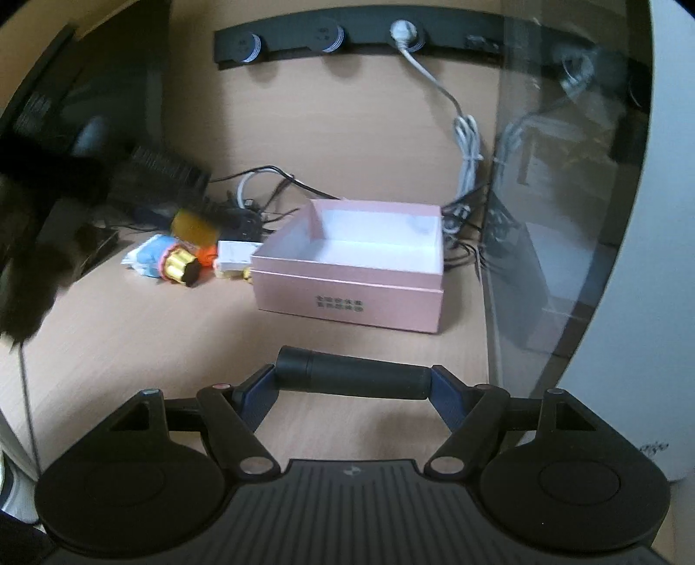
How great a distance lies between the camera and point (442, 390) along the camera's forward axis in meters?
0.12

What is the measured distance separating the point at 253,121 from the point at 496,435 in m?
0.59

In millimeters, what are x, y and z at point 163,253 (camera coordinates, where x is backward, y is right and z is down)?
(-374, -248, -45)

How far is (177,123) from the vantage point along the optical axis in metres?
0.54

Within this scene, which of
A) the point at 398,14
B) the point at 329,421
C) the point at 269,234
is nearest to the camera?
the point at 329,421

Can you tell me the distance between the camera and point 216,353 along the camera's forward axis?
0.29 m

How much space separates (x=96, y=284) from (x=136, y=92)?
12.92 inches

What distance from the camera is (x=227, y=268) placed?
381mm

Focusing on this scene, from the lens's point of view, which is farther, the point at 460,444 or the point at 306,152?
the point at 306,152

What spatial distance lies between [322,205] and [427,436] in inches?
14.04

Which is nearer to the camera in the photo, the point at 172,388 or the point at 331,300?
the point at 172,388

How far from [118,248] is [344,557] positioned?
0.64 m

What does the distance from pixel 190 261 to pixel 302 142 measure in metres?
0.28

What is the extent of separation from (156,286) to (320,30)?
440mm

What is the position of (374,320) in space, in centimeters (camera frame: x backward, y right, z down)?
(-32.2, 2.3, 3.2)

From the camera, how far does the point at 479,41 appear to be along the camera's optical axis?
1.084 feet

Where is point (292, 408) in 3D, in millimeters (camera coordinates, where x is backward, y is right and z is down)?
(-244, -47, 96)

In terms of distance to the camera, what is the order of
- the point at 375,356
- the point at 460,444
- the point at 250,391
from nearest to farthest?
1. the point at 460,444
2. the point at 250,391
3. the point at 375,356

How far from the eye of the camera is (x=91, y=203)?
0.13m

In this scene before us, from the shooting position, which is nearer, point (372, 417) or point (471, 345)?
point (372, 417)

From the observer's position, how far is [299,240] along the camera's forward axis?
44.6 cm

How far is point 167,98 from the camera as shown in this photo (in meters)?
0.51

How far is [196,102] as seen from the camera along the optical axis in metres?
0.51
